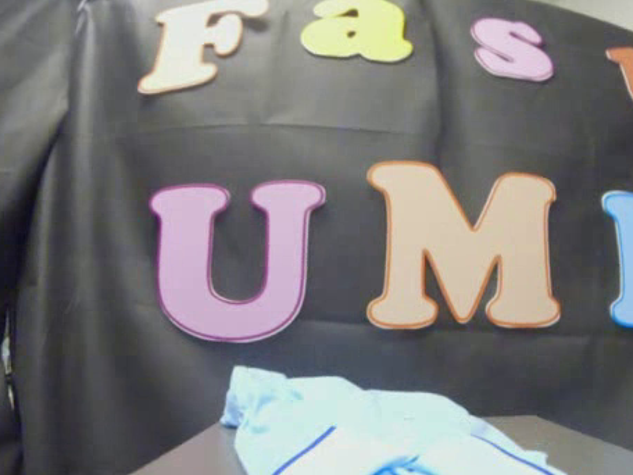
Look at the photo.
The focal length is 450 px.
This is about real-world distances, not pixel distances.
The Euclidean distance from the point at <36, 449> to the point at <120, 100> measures seven hundred seventy-nine millimetres.
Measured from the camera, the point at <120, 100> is eight hundred thirty millimetres away.
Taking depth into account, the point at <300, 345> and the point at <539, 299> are four hundred three millimetres apart.
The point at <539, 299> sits six hundred seventy-eight millimetres from the camera.
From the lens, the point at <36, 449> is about six hundred nineteen millimetres away.
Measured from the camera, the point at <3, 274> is six hundred eighty-seven millimetres away.
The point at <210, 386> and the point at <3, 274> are four hundred fifty-three millimetres apart.
